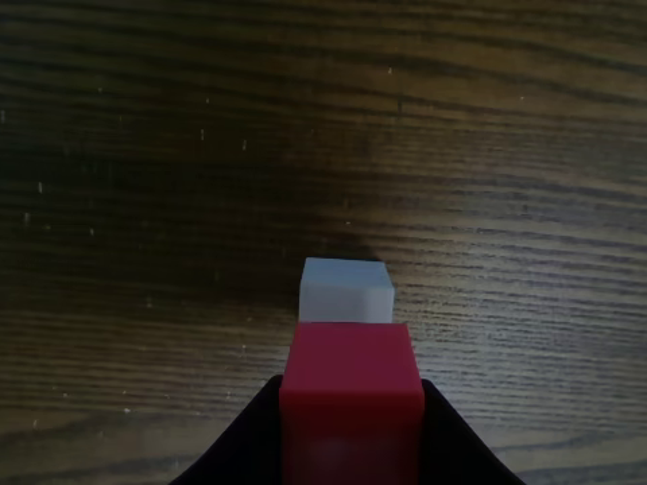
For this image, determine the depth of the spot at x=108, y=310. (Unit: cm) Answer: 15.0
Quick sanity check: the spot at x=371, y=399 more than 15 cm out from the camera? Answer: No
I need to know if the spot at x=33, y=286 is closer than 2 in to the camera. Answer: No
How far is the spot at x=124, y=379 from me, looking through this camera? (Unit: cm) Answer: 15.6
